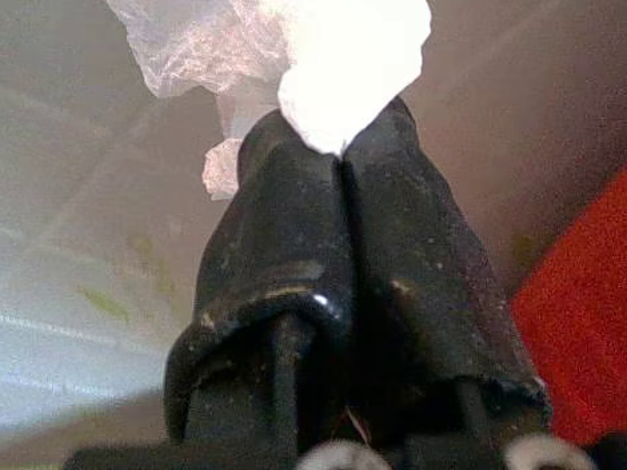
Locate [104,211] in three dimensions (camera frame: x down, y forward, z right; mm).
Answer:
(-12, 264, -102)

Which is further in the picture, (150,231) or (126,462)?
(150,231)

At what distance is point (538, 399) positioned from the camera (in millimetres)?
65

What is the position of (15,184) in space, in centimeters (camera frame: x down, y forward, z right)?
(-2.2, 24.0, -13.3)

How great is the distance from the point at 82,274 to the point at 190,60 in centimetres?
23.7

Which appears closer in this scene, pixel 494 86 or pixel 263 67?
pixel 263 67

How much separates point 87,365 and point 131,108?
0.276 meters

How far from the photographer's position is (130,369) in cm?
43.5

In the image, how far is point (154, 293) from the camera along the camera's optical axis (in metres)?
0.338

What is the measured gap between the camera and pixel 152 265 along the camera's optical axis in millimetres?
312

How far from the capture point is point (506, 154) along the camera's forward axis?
0.263m

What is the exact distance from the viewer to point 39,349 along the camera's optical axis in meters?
0.383

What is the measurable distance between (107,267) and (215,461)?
271 mm

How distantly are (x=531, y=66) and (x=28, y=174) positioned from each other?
219 millimetres

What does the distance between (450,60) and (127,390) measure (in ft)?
1.299

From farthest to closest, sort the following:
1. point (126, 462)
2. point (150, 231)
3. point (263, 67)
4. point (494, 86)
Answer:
1. point (150, 231)
2. point (494, 86)
3. point (263, 67)
4. point (126, 462)

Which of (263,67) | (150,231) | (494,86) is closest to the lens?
(263,67)

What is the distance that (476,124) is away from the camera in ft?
0.798

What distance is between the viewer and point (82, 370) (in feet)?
1.394

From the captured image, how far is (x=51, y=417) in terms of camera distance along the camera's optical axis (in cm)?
50.8

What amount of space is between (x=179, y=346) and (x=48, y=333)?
0.345 m

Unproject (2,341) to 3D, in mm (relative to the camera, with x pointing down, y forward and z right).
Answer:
(71, 366, -209)
